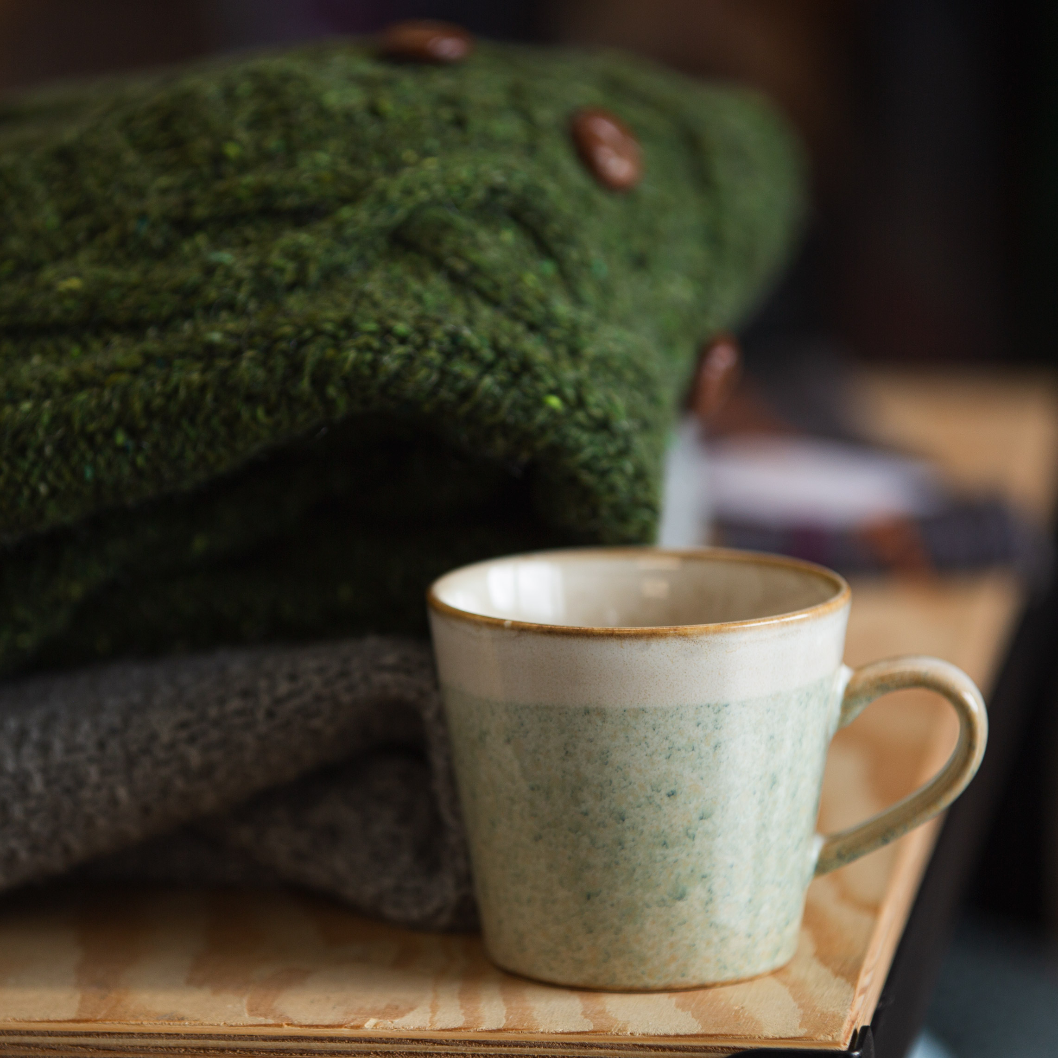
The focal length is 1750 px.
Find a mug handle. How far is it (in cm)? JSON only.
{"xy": [939, 783], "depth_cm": 38.5}
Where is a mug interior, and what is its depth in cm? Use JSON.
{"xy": [637, 586], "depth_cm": 41.7}
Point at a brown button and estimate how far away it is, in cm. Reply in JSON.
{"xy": [427, 41], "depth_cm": 46.6}
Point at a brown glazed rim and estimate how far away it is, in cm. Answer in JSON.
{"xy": [655, 629], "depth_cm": 35.2}
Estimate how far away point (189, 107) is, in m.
0.427
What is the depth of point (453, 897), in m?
0.403
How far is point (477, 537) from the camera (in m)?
0.427
